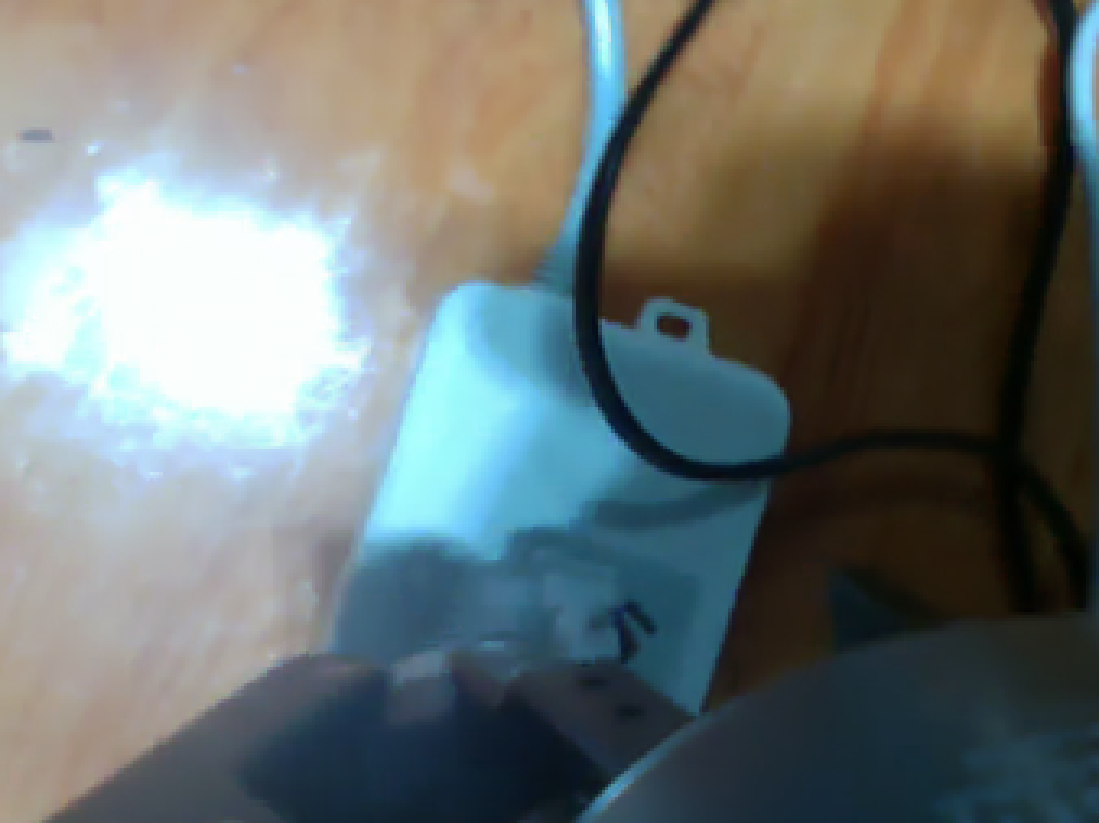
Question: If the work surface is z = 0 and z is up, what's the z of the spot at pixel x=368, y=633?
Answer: 1.3 inches.

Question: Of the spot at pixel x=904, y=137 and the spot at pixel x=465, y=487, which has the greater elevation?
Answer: The spot at pixel x=465, y=487.

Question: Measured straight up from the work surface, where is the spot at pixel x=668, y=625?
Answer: 1.3 inches.

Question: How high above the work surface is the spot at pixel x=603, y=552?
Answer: 1.3 inches.

